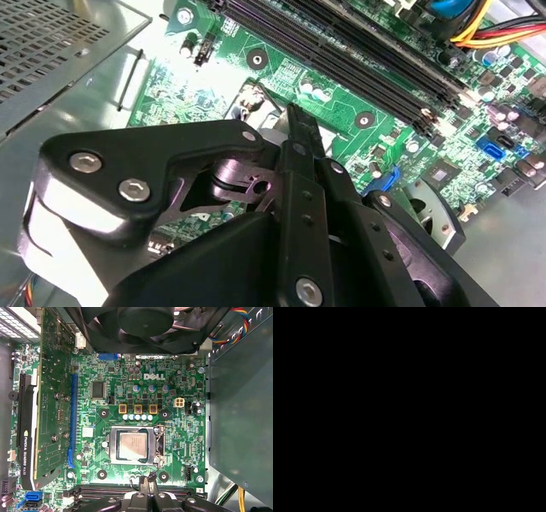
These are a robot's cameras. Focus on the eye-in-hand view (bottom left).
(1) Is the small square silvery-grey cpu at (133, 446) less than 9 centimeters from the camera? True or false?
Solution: False
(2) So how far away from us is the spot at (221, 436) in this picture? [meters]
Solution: 0.183 meters
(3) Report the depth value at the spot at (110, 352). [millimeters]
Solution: 157 millimeters
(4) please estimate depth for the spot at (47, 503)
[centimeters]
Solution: 20.7 centimeters
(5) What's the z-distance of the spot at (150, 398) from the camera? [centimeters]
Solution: 20.8 centimeters
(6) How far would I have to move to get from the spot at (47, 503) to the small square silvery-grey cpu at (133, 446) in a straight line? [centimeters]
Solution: 12.9 centimeters
